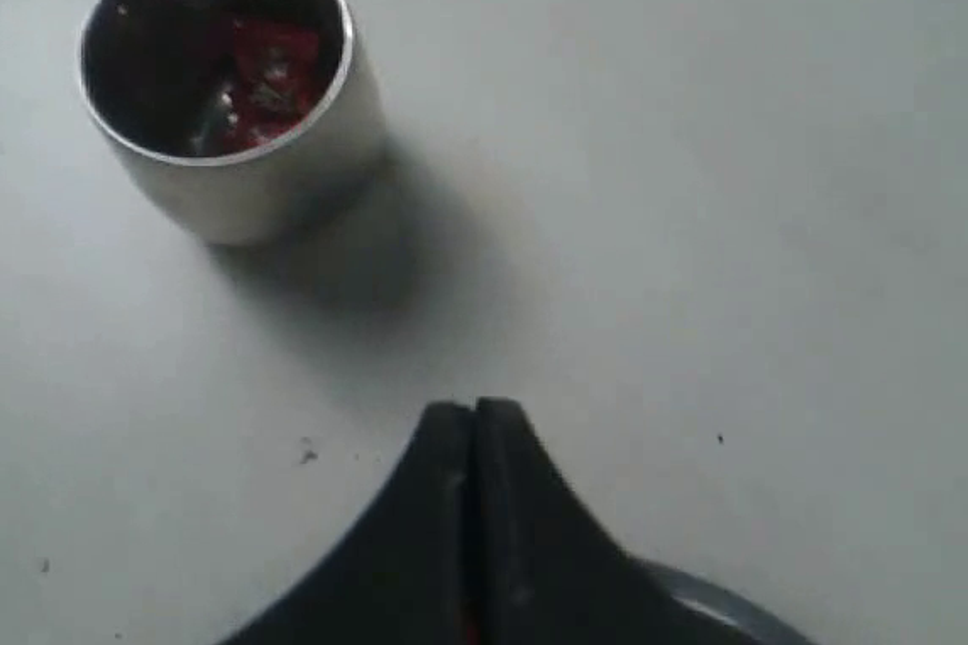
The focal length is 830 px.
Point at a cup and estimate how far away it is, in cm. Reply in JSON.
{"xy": [166, 75], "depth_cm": 24.2}
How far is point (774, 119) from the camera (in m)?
0.283
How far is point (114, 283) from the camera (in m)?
0.260
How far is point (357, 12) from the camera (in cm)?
29.4
